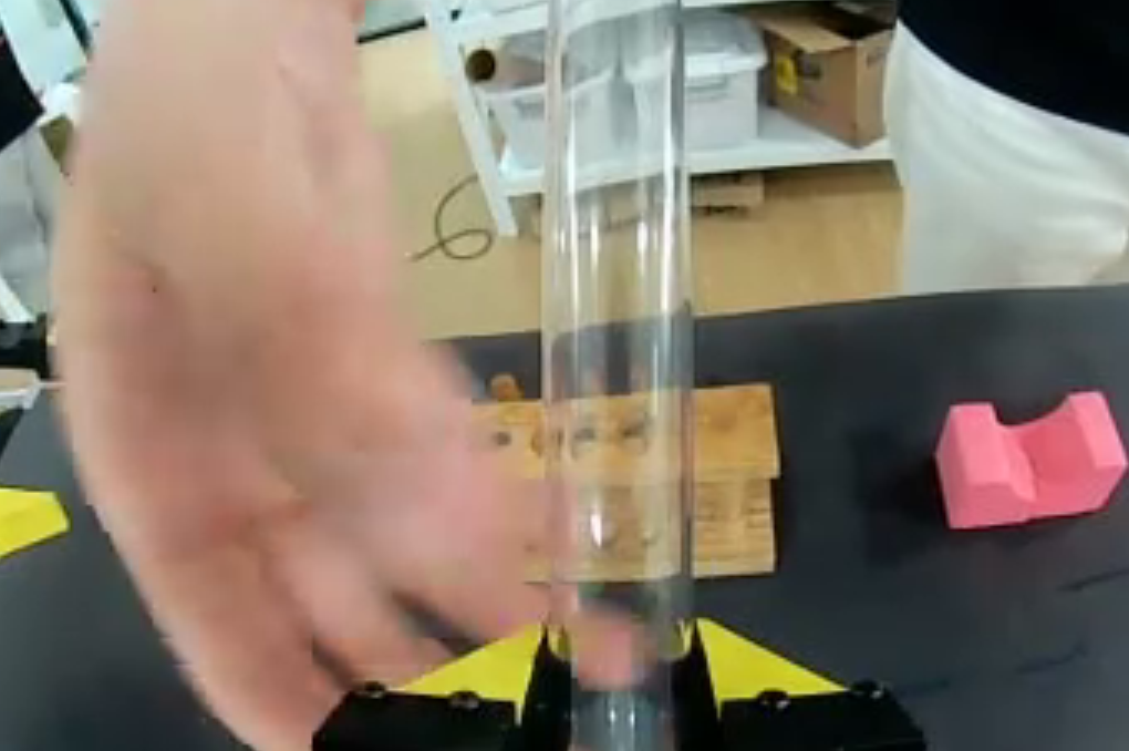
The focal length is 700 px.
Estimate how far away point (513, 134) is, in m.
1.551
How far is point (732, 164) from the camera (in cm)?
156.6
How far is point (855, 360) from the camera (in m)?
0.360
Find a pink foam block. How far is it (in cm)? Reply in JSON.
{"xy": [1050, 466], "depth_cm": 27.3}
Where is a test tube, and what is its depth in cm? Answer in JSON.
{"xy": [612, 68], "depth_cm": 10.2}
